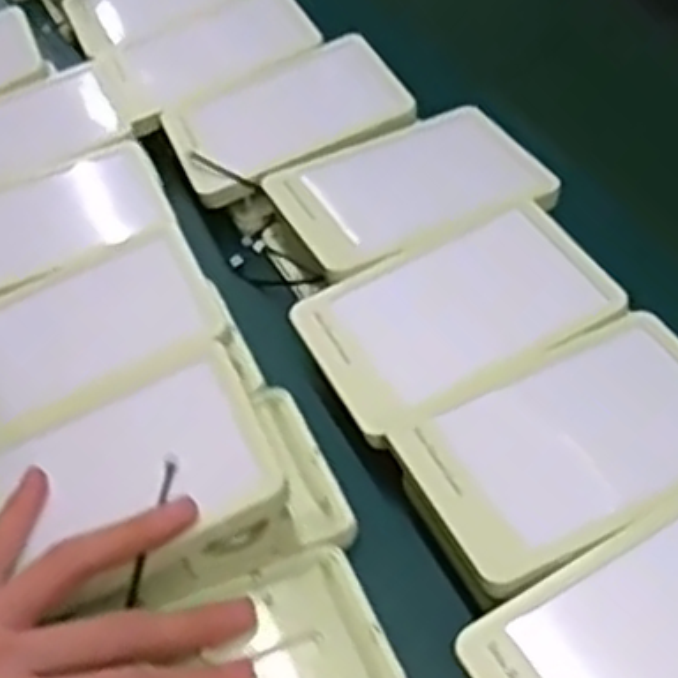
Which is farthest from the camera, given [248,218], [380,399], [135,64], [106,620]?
[135,64]

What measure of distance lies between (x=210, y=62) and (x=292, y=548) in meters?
0.400

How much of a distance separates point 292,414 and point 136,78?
316 mm

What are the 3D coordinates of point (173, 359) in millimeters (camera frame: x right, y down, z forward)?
(-74, 10, 502)

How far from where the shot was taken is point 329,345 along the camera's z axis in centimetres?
52.6

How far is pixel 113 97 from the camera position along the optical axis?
2.410ft

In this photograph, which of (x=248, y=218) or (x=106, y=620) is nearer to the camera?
(x=106, y=620)

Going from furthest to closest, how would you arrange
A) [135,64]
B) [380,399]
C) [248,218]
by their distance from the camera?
[135,64]
[248,218]
[380,399]

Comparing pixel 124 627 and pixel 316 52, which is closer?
pixel 124 627

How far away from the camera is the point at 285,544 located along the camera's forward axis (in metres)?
0.466

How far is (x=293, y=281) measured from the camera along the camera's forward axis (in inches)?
23.34

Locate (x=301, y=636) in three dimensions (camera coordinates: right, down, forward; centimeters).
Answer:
(-1.5, 11.7, 42.4)

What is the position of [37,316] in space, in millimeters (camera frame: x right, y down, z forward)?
(-149, -10, 555)

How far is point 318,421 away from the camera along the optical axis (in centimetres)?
52.7

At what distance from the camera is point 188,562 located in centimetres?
44.7

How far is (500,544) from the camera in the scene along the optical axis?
0.420m

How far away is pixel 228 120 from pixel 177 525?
1.025 feet

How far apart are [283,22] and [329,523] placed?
0.412 m

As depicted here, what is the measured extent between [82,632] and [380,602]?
0.126m

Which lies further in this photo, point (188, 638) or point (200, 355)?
point (200, 355)

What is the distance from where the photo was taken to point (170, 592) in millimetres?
453

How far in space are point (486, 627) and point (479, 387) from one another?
4.76 inches

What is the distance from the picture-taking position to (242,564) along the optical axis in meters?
0.460
